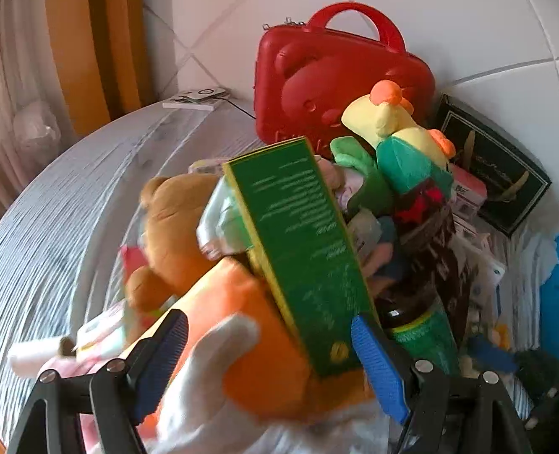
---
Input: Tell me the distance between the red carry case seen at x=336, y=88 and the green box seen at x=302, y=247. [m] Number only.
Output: 0.29
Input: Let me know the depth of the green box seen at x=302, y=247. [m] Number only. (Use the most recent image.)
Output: 0.14
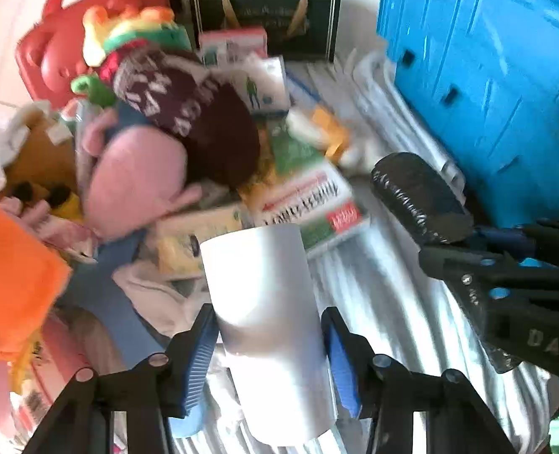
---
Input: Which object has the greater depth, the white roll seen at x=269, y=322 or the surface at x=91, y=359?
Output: surface at x=91, y=359
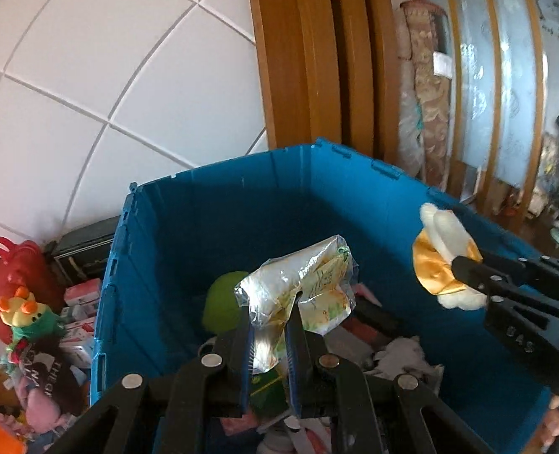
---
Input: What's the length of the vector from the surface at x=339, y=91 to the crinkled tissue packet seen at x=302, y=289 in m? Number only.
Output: 0.68
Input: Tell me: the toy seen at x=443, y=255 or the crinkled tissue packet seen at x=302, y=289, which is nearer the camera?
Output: crinkled tissue packet
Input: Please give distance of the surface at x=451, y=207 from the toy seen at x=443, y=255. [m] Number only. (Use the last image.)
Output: 0.14
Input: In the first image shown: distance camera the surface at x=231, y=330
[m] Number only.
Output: 0.12
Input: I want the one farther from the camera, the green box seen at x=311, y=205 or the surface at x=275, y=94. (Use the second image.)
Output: surface at x=275, y=94
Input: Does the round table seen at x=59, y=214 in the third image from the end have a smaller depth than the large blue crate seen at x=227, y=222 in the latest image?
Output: Yes.
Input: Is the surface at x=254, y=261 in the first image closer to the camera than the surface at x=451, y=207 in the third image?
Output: Yes.
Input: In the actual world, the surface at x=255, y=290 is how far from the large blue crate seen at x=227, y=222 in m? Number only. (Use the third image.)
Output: 0.43
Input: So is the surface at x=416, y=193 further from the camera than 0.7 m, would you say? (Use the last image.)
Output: No.
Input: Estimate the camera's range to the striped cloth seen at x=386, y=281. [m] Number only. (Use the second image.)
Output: 0.20
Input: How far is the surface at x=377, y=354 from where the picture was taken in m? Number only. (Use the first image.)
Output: 0.08
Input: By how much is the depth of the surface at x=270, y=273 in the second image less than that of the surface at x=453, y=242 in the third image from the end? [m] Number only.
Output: 0.11
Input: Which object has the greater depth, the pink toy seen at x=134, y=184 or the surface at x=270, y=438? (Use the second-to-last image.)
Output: pink toy seen at x=134, y=184
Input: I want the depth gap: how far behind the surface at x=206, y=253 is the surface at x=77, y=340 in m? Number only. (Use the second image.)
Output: 0.05
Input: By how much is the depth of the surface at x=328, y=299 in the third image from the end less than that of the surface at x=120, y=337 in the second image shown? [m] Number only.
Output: 0.03
